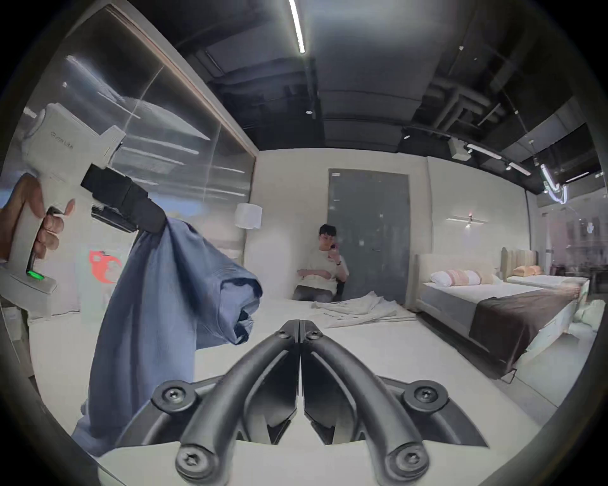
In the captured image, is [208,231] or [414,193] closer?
[208,231]

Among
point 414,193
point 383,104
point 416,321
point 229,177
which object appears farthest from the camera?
point 414,193

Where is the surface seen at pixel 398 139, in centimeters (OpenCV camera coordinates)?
(153.3, -170.0, 234.6)

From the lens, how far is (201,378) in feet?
1.119

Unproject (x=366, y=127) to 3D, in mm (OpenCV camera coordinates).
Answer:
(939, -1752, 2226)

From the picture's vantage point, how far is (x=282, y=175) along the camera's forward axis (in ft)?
9.837

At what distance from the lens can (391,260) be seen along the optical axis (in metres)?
2.680

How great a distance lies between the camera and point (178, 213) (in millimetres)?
1486

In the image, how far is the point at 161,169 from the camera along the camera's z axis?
119.1cm

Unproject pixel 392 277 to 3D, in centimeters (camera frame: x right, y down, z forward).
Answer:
(143.8, 55.1, 266.4)

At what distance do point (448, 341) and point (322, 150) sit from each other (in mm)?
3368

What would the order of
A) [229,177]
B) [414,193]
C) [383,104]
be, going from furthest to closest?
[414,193], [229,177], [383,104]

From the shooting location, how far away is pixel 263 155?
308.6 cm

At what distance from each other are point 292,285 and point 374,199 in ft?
6.351

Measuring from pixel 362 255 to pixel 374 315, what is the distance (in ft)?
6.368

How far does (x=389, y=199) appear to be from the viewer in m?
2.730

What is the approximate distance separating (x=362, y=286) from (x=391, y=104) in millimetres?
2666

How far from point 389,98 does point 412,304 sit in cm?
301.6

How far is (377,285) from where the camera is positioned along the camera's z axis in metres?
2.691

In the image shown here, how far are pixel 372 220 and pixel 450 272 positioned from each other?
4.920ft

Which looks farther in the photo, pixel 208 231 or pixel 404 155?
pixel 404 155

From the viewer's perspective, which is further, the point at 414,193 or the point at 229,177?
the point at 414,193

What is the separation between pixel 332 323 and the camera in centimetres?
83.2
